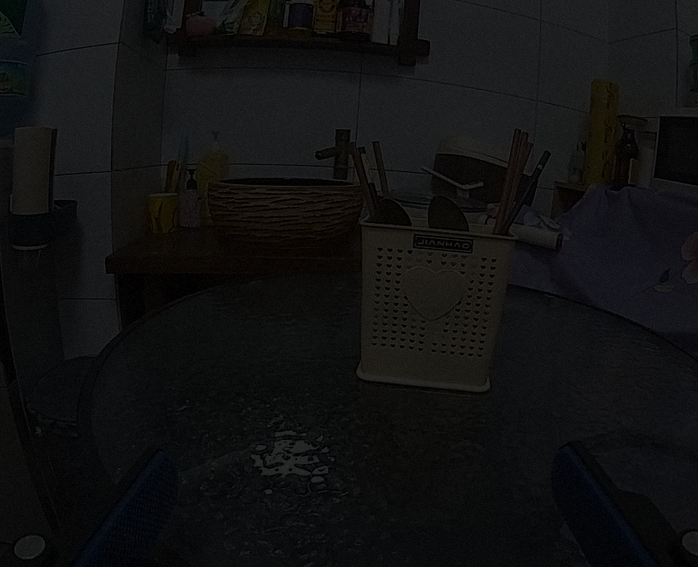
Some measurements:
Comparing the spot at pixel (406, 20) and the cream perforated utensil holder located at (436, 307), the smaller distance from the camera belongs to the cream perforated utensil holder located at (436, 307).
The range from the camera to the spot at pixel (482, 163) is 118.4 cm.
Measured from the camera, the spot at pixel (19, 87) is 73.9 cm away.
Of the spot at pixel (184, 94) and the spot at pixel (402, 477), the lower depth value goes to the spot at pixel (402, 477).
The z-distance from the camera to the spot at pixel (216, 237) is 114.6 cm.
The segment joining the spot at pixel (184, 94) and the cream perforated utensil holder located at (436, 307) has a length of 119.2 cm.
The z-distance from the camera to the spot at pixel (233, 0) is 115.5 cm.
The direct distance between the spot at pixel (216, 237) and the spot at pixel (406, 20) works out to 85.5 cm.
